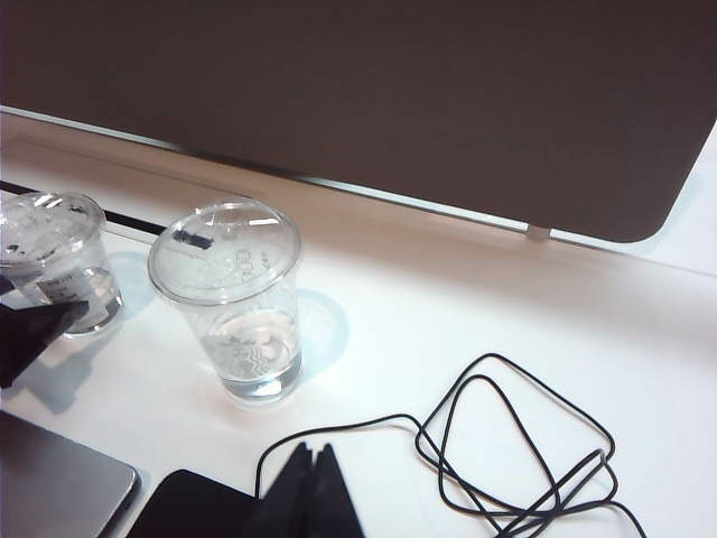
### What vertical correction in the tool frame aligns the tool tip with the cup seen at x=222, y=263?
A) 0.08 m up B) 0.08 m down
B) 0.08 m down

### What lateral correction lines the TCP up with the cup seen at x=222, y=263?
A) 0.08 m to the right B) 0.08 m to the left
B) 0.08 m to the left

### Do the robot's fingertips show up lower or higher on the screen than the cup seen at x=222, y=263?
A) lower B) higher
A) lower

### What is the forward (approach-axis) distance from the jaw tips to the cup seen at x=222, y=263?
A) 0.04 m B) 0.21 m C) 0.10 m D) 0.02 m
B) 0.21 m

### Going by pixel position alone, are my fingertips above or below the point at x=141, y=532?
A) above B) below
A) above

